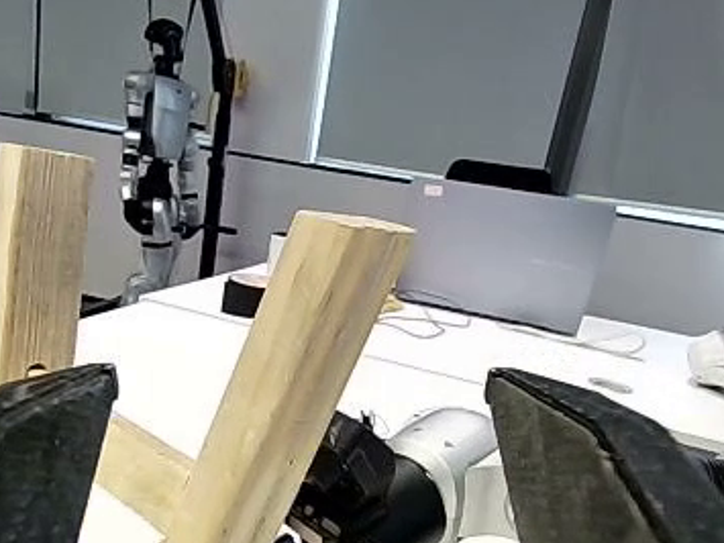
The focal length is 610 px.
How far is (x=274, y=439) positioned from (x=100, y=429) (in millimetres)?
78

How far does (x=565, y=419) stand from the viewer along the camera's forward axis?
0.254ft

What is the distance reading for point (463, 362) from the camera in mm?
820

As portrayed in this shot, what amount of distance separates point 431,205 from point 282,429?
942 mm

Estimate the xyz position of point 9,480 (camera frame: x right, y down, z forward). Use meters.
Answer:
(-0.039, 0.023, 0.063)

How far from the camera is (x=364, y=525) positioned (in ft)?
0.796

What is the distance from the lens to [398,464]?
0.914 ft

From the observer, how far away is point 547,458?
0.080m

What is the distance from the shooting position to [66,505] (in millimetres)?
76

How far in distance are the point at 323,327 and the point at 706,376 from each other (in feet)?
2.882

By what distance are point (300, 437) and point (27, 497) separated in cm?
10.5

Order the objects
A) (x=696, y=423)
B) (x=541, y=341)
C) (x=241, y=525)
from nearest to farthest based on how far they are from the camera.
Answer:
(x=241, y=525) < (x=696, y=423) < (x=541, y=341)

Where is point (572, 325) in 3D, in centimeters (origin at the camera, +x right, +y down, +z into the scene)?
(35.0, 9.3, 106.1)

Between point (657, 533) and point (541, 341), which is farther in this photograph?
point (541, 341)

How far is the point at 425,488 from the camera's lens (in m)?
0.275

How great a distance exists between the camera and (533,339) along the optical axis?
0.994m

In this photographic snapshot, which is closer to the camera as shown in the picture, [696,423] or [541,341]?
[696,423]

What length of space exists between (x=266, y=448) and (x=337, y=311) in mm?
43

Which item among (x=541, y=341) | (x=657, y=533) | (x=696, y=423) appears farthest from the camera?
(x=541, y=341)

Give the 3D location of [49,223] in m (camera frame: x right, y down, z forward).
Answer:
(-0.120, -0.018, 0.233)

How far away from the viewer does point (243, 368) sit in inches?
6.33

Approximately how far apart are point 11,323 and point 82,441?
0.177 meters

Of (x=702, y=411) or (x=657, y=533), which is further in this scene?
(x=702, y=411)
